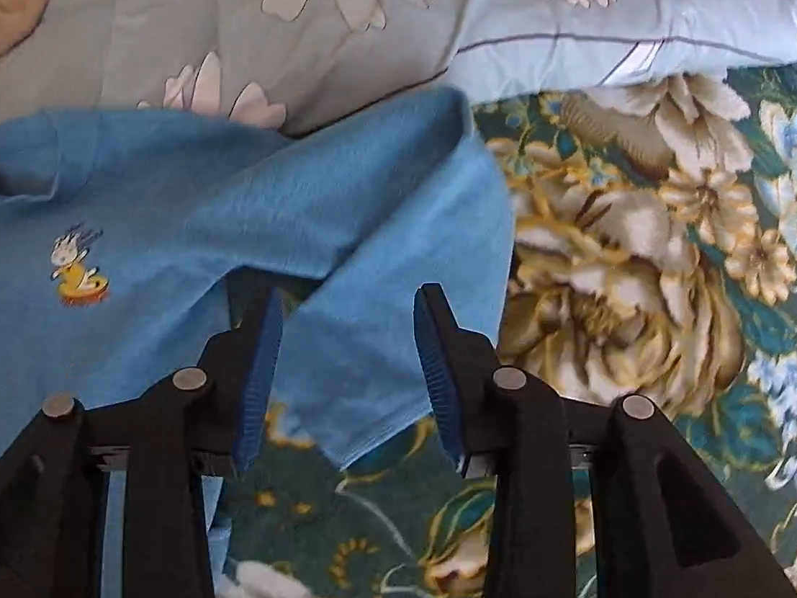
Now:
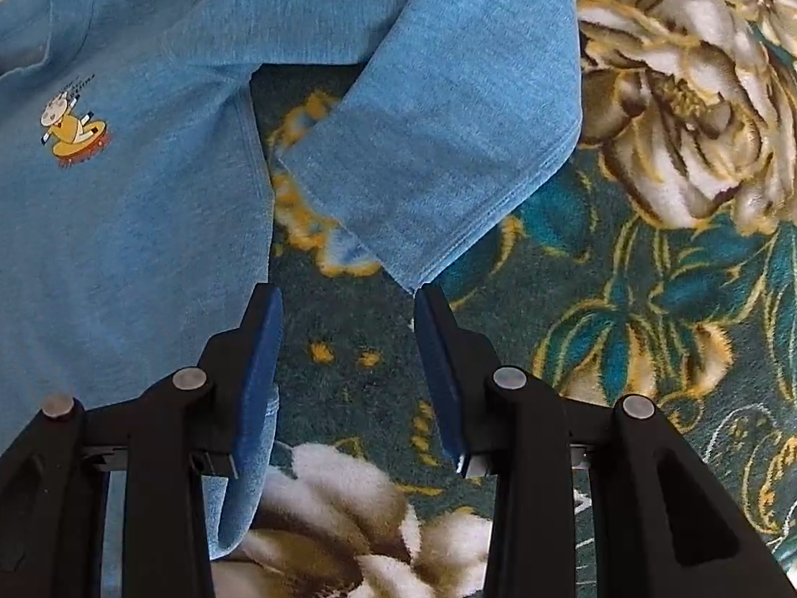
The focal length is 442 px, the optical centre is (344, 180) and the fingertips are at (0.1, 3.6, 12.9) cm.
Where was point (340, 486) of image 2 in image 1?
[273, 594]
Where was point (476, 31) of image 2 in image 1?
[420, 270]
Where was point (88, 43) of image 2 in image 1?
[91, 185]
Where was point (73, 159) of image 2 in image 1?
[74, 301]
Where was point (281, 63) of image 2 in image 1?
[263, 267]
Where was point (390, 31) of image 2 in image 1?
[351, 257]
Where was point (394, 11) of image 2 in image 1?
[358, 238]
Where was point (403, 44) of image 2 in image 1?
[359, 270]
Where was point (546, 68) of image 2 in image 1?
[472, 307]
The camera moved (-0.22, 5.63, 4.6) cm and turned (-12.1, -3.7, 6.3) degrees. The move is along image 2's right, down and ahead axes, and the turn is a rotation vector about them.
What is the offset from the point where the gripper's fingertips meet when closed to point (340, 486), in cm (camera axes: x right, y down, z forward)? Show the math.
Match in image 1: (273, 594)
Lens distortion: too large to triangulate
Depth by eye ≈ 15.0 cm
Right of the camera ≈ -0.2 cm
Down from the camera ≈ 12.6 cm
From the fingertips = (right, down, depth) − fingertips = (-0.2, 12.6, 15.0) − (0.1, 3.6, 12.9) = (-0.3, 9.0, 2.1) cm
Between the fingers? no
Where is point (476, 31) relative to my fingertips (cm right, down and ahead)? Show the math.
Match in image 1: (420, 270)
Lens distortion: too large to triangulate
Depth by eye ≈ 17.0 cm
Right of the camera ≈ 5.5 cm
Down from the camera ≈ -6.2 cm
From the fingertips = (right, down, depth) − fingertips = (5.5, -6.2, 17.0) − (0.1, 3.6, 12.9) = (5.4, -9.8, 4.1) cm
Between the fingers? no
